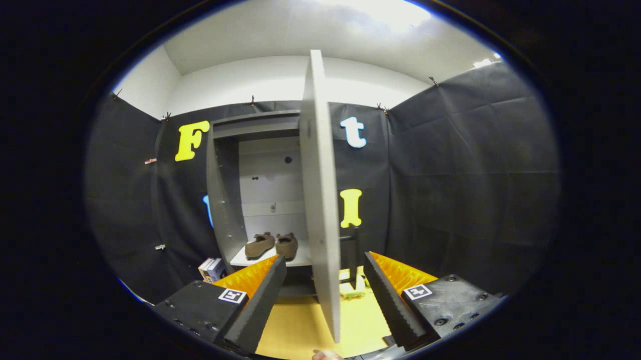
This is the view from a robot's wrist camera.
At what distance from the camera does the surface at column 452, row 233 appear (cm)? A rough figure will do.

70 centimeters

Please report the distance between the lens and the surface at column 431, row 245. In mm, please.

847 millimeters

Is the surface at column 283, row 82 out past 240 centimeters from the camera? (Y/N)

N

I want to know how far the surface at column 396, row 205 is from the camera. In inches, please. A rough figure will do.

48 inches

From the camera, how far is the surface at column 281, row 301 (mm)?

593 millimeters

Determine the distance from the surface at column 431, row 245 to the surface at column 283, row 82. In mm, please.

1820 millimeters

